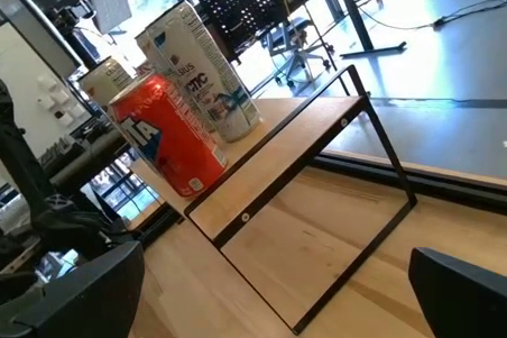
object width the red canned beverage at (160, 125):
6.4 cm.
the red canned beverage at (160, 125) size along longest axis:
12.0 cm.
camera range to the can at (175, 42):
37.7 cm.
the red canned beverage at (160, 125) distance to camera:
33.4 cm.
